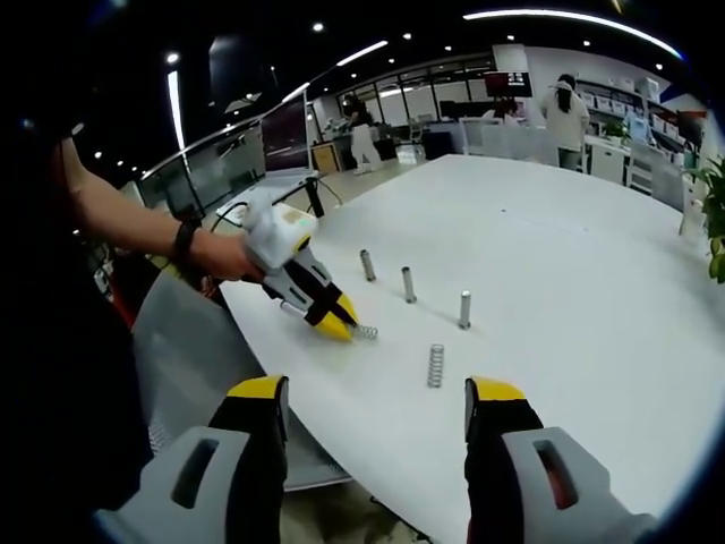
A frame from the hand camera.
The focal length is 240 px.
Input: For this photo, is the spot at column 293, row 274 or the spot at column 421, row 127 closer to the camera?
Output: the spot at column 293, row 274
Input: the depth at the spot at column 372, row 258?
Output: 473 mm
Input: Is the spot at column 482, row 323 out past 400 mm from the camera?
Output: no
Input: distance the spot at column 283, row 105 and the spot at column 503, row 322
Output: 770 mm
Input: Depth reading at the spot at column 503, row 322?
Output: 279 mm
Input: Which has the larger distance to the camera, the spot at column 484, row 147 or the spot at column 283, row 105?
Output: the spot at column 484, row 147
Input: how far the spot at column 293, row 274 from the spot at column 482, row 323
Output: 257 mm
